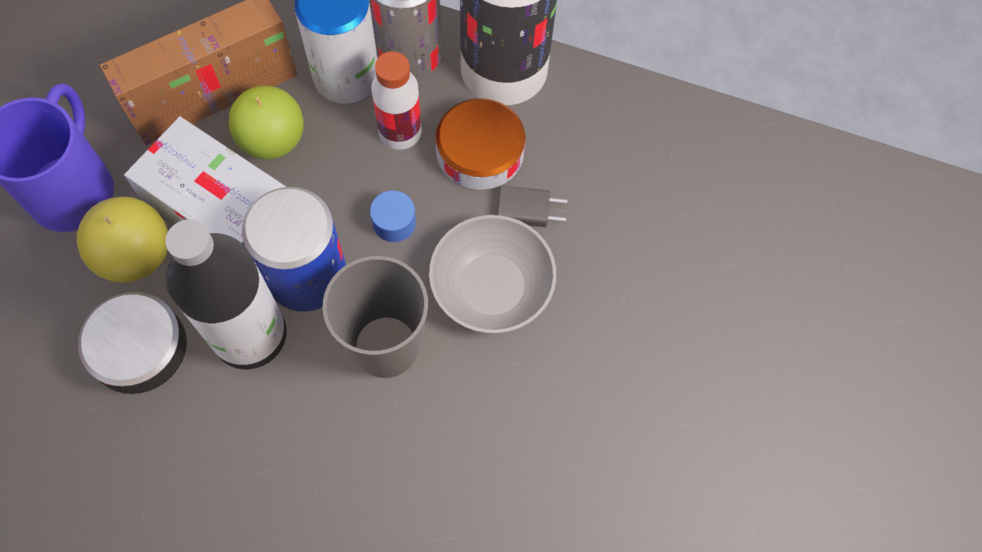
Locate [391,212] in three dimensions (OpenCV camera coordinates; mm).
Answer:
(-91, -58, 889)

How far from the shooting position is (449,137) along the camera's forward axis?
91.1 cm

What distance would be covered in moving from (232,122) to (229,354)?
8.75 inches

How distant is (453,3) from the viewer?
202.2 centimetres

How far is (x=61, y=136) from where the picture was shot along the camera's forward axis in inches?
35.24

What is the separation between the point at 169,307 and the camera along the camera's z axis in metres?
0.878

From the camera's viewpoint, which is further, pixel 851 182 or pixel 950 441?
pixel 851 182

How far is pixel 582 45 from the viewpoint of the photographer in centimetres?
199.1

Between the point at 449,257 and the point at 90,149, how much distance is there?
1.100ft

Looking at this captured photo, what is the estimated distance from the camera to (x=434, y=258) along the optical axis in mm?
866

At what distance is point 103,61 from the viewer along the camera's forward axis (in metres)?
0.974

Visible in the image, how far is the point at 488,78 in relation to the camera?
92.8 cm

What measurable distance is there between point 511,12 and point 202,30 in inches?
11.24

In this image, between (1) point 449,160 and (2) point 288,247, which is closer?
(2) point 288,247

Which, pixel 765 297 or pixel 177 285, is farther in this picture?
pixel 765 297

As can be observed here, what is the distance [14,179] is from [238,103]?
0.658 ft

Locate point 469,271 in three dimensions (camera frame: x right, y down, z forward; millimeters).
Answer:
(-19, -5, 894)
